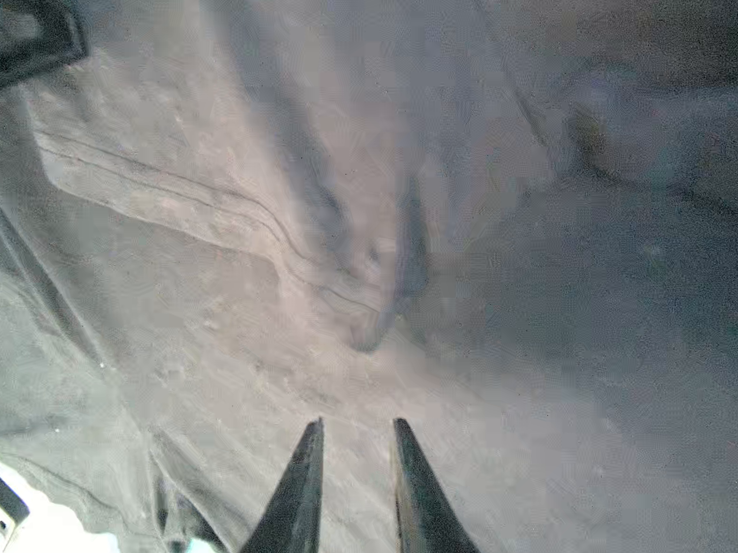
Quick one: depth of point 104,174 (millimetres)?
119 mm
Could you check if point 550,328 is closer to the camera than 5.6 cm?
No
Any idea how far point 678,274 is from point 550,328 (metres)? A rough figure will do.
0.03 m
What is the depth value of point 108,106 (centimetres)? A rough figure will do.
11 cm
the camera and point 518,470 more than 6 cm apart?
Yes
